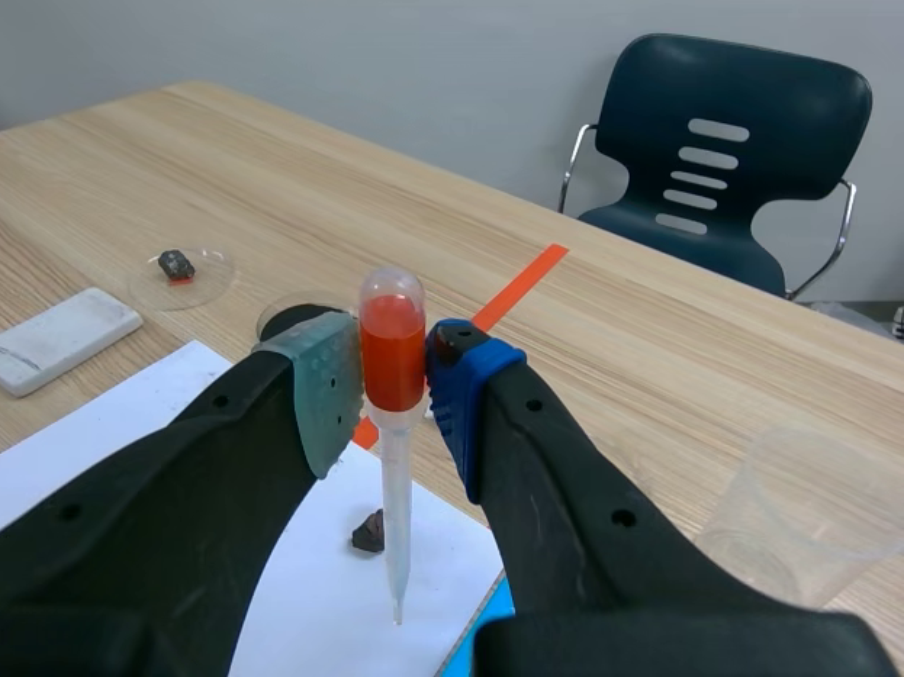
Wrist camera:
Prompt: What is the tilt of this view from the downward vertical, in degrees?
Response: 48°

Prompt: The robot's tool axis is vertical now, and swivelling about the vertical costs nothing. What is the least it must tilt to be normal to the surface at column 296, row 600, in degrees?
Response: 0°

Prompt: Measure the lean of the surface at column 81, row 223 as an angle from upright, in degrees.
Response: 90°

